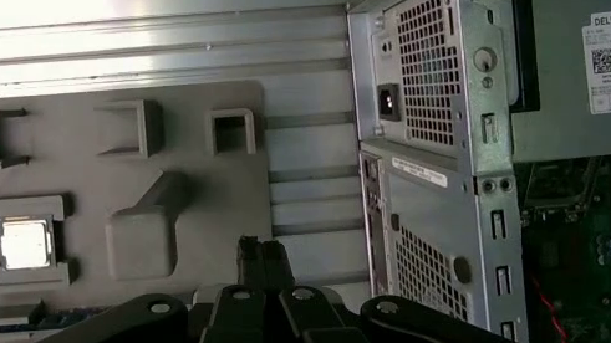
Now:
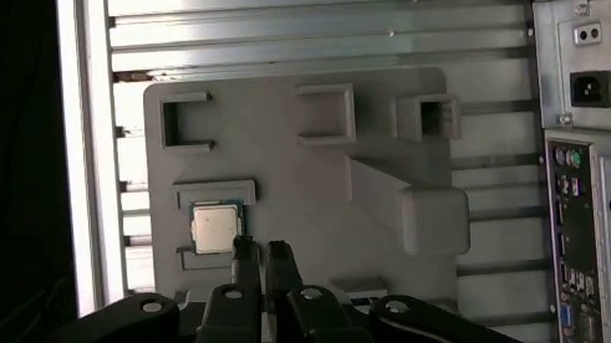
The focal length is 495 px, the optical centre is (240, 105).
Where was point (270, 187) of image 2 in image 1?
[84, 201]
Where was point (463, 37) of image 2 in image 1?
[282, 50]
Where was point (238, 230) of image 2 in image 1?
[47, 246]
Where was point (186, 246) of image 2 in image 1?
out of view
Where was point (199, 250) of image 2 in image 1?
[9, 265]
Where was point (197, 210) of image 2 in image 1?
[6, 226]
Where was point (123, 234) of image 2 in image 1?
out of view
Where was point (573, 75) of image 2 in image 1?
[379, 87]
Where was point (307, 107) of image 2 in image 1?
[121, 122]
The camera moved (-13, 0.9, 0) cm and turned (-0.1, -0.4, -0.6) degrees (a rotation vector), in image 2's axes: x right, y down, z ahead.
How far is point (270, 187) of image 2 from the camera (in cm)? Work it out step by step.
In image 1: (84, 201)
Lens distortion: small
Without the rotation = (84, 201) rotated by (0.1, 0.4, 0.6) degrees = (87, 198)
Parallax in x = 87 - 270 = -183 px
Pixels from centre = 87 - 240 = -153 px
Depth = (focal length * move right - pixels from centre * move ahead) / parallax = (495 * (-13) - (-153) * 0) / (-183) = (-6435 - 0) / (-183) = -6435 / (-183) = 35.2 cm
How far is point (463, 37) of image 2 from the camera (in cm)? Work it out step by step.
In image 1: (282, 50)
Lens distortion: small
Without the rotation = (282, 50) rotated by (0.1, 0.4, 0.6) degrees = (286, 50)
Parallax in x = 286 - 463 = -177 px
Pixels from centre = 286 - 240 = 46 px
Depth = (focal length * move right - pixels from centre * move ahead) / parallax = (495 * (-13) - 46 * 0) / (-177) = (-6435 - 0) / (-177) = -6435 / (-177) = 36.4 cm
